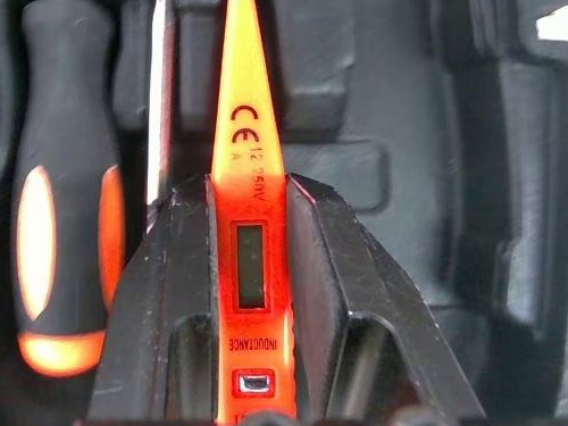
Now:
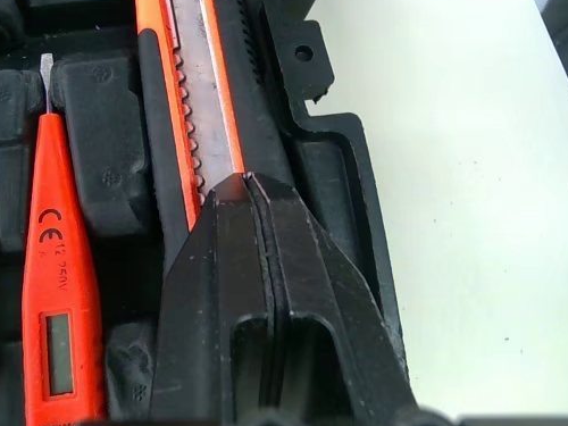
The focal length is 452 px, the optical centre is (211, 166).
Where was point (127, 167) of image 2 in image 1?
[336, 61]
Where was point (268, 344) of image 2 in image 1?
on the gripper
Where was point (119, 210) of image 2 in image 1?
[322, 106]
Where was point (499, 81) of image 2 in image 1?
out of view
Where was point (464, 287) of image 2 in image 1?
out of view
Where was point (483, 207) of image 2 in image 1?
out of view
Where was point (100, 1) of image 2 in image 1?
out of view
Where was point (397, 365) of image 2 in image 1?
on the gripper
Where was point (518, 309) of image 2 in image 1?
out of view
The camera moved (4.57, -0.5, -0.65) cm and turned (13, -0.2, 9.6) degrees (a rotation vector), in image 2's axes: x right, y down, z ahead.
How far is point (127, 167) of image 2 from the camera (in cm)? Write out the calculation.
Match in image 1: (336, 61)
Lens distortion: small
With the camera's turn undone = (336, 61) rotated by (-13, 0.2, -9.6) degrees = (324, 146)
Disparity in x = 324 - 127 = 197 px
Pixels from centre = 324 - 211 = 113 px
Depth = (focal length * move right - pixels from centre * move ahead) / disparity = (452 * 4.57 - 113 * (-0.65)) / 197 = (2065.64 - (-73.45)) / 197 = 2139.09 / 197 = 10.9 cm
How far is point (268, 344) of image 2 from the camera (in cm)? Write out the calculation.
Match in image 1: it moves with the camera, so can't triangulate
Depth by eye: about 6.0 cm
